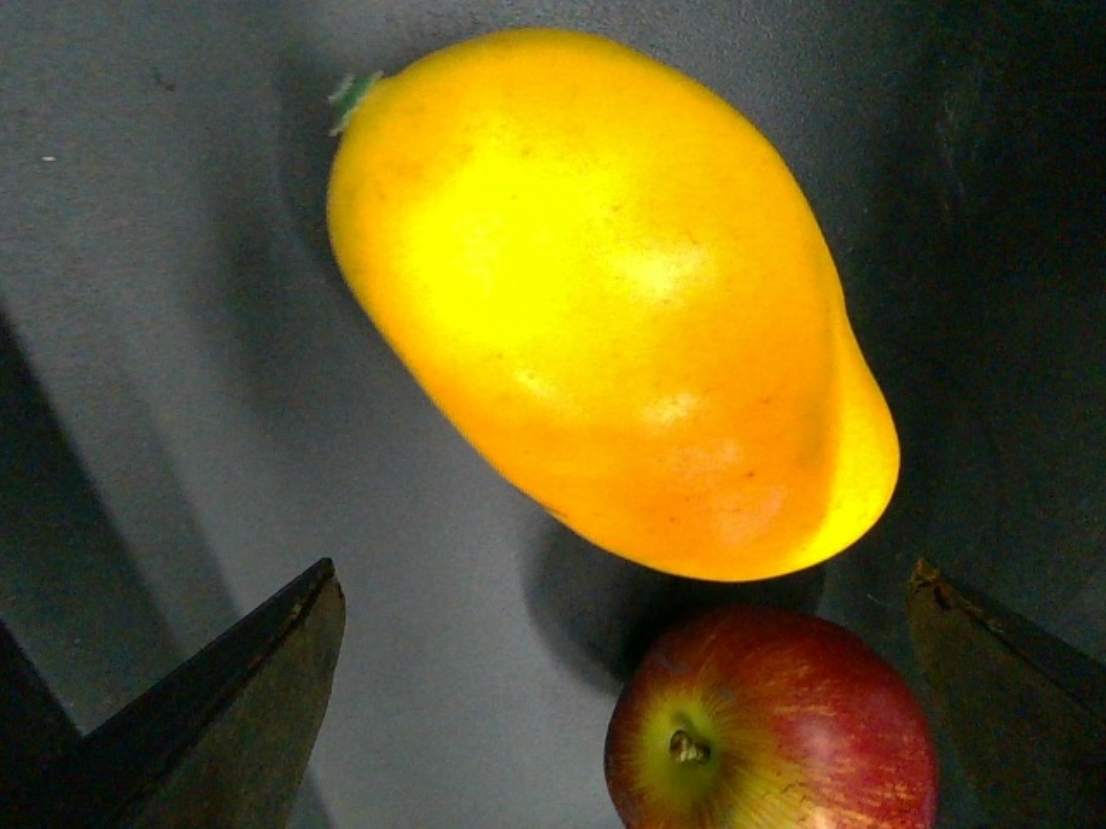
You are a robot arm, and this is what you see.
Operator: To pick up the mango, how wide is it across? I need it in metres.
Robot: About 0.057 m.
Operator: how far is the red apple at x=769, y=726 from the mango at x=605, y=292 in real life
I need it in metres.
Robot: About 0.098 m.
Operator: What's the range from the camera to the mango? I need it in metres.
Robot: About 0.082 m.
